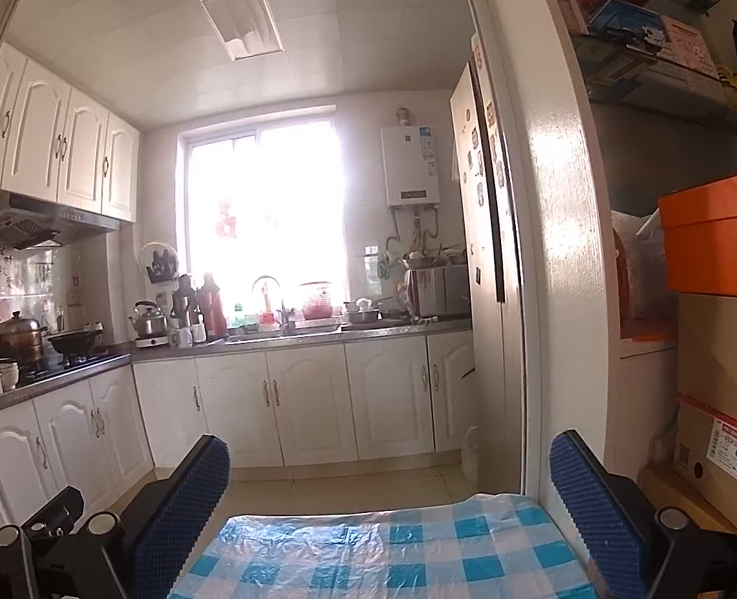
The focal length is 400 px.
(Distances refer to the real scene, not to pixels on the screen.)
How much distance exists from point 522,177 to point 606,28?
299mm

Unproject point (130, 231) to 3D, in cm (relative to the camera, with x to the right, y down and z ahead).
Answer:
(-159.3, -47.6, 229.5)

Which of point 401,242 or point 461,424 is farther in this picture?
point 401,242

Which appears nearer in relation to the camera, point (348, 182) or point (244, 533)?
point (244, 533)

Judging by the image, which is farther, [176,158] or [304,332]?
[176,158]

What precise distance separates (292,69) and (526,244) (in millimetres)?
2044

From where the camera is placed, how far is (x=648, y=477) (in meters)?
0.383

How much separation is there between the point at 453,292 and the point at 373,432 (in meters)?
0.848

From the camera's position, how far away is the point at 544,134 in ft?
1.669

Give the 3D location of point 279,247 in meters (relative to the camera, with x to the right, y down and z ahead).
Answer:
(-0.573, -0.338, 2.517)

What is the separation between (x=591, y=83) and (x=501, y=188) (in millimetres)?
558

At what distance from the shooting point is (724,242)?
0.268m

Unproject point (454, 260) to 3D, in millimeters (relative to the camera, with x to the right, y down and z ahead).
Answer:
(476, -222, 2190)

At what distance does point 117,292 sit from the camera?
222.7cm

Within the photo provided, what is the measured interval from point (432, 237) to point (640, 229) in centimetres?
193.5

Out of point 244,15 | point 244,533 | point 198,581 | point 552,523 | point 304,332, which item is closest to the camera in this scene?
point 198,581

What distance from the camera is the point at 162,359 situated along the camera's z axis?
6.391 ft

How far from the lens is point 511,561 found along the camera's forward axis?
0.453 meters

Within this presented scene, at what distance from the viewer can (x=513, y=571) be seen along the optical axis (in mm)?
428

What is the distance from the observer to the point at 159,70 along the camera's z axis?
1.718m

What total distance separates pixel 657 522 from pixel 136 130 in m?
3.038

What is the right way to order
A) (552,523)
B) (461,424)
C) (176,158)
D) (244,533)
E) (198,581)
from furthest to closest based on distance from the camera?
(176,158) → (461,424) → (244,533) → (552,523) → (198,581)

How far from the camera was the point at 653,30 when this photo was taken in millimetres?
413
